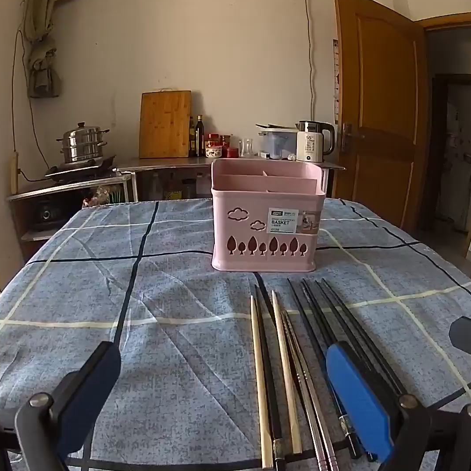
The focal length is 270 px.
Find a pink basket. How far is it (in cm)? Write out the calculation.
Position in the image: (268, 205)
Endpoints: (214, 215), (320, 215)
Apparent span = 320 - 214 = 106 px
Actual span ≈ 13.6 cm
Depth = focal length * actual span / apparent span = 270 * 13.6 / 106 = 34.6 cm
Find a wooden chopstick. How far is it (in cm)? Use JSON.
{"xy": [265, 440], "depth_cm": 15.5}
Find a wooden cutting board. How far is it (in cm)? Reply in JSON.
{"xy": [165, 112], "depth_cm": 140.0}
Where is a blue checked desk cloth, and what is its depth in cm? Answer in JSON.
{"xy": [168, 460], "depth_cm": 14.1}
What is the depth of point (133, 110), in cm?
140.8
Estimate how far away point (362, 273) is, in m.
0.346
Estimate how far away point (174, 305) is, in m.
0.289
